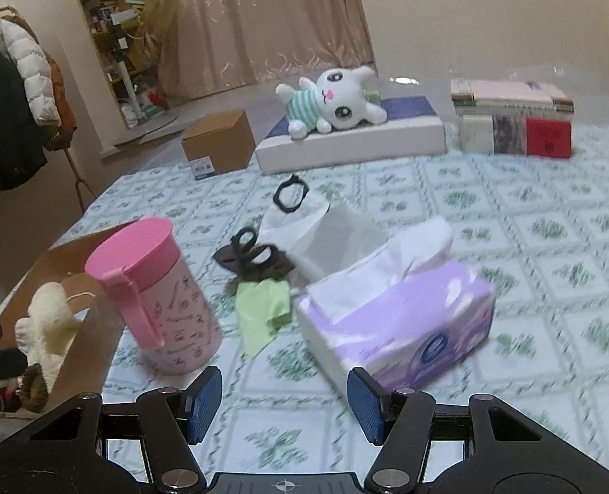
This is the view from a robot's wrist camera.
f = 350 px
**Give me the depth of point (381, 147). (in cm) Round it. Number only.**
63

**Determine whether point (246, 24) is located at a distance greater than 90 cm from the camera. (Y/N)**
Y

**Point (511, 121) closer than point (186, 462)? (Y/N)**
N

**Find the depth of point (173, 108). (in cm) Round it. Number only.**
217

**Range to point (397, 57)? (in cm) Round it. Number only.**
130

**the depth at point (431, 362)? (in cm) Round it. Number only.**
25

